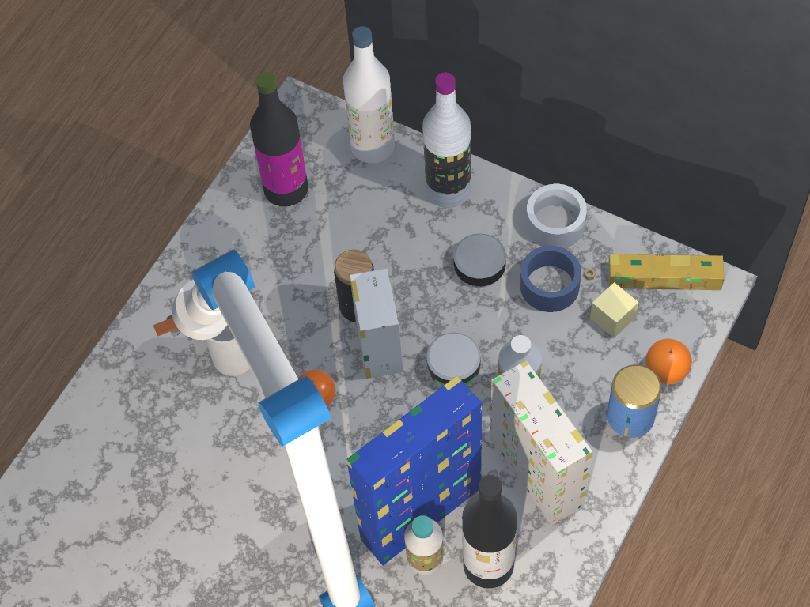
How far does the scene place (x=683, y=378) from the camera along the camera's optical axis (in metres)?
2.44

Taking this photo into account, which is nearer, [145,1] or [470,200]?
[470,200]

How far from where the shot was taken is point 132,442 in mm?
2460

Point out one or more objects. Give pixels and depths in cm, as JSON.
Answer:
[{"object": "bottle", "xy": [424, 545], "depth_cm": 225.1}]

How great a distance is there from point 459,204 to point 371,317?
367 millimetres

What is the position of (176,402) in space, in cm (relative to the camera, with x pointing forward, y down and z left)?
(249.0, 15.7, 36.1)

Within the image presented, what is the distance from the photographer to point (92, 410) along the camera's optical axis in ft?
8.17

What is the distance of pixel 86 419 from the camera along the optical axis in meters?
2.48

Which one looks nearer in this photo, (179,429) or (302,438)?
(302,438)

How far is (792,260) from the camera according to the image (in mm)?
3290

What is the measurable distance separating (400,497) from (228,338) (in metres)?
0.50

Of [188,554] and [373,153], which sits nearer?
[188,554]

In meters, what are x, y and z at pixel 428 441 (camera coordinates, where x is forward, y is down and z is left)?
(2.108, 0.184, -0.031)

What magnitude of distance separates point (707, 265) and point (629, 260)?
12.5 centimetres

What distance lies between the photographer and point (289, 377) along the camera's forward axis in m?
1.74

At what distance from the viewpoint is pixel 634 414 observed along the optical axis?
2.35 meters

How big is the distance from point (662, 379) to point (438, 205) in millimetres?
491

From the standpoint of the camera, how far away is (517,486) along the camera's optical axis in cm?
239.9
